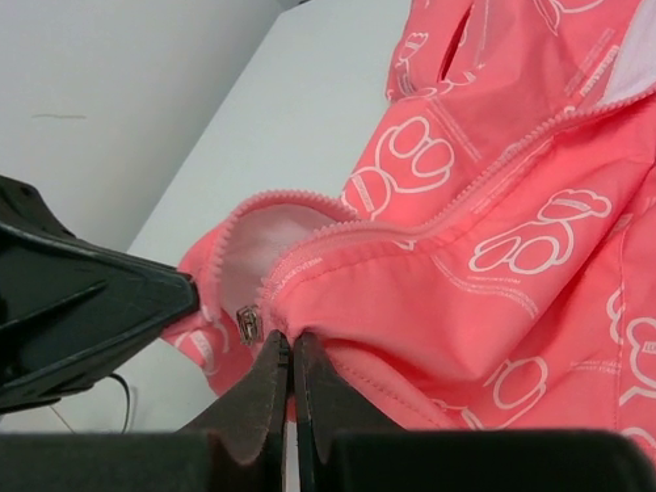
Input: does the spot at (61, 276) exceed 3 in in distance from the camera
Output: yep
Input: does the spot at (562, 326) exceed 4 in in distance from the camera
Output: yep
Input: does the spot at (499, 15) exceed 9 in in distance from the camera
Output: yep
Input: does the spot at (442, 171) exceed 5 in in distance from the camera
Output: yep
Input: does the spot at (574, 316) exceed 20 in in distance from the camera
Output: nope
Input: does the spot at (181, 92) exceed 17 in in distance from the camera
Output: yep
